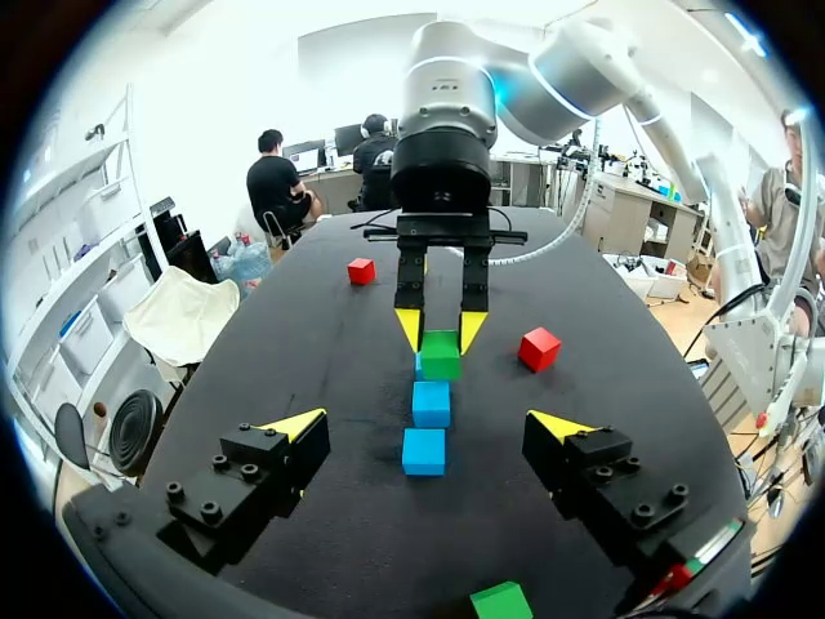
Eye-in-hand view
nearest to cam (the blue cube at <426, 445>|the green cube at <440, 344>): the blue cube
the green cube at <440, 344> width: 3.1 centimetres
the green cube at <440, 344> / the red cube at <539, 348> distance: 10.5 centimetres
